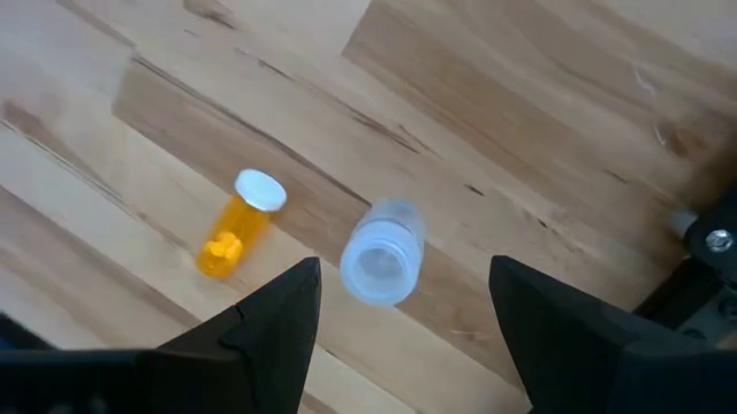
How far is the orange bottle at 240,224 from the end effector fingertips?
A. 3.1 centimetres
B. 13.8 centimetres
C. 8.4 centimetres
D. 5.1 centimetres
B
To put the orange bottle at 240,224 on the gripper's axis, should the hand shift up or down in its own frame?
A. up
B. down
B
